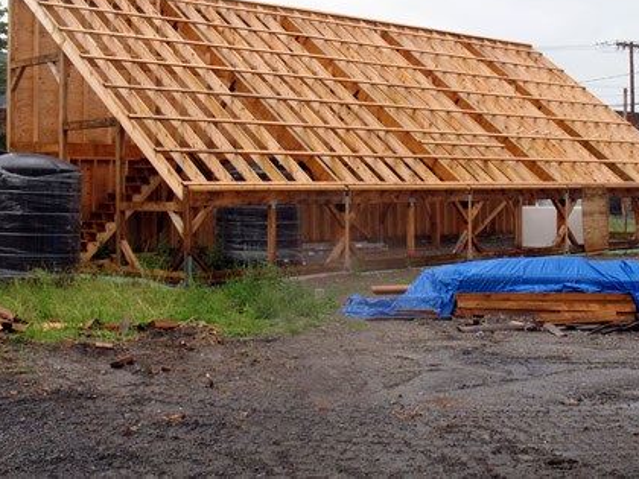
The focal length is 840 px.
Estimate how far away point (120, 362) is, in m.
7.19
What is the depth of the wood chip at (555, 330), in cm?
943.8
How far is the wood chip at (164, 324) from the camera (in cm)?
876.6
